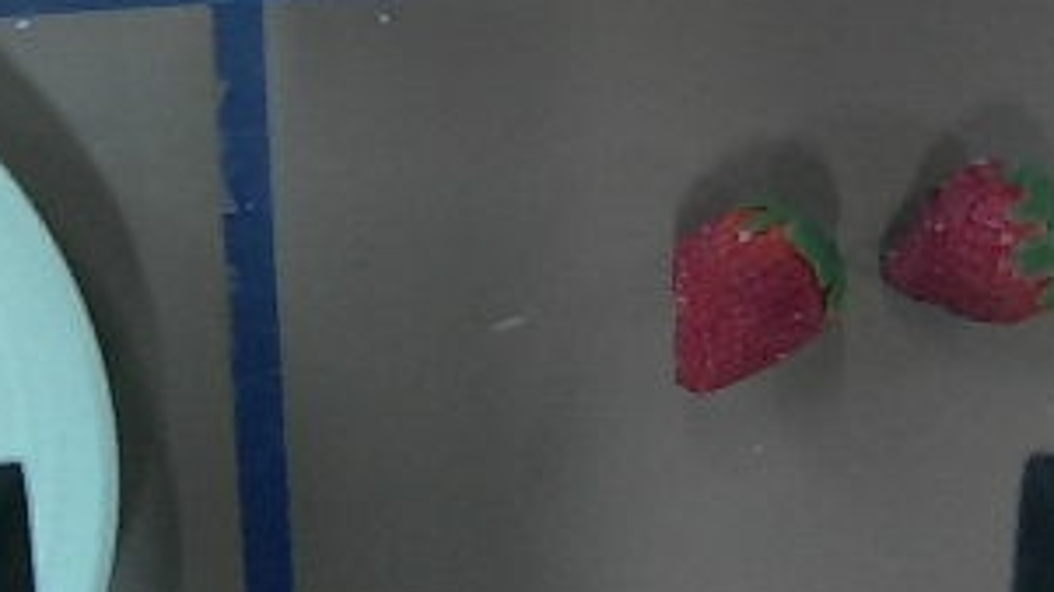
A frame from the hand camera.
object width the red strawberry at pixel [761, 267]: 33 millimeters
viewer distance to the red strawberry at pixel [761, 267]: 310 millimeters
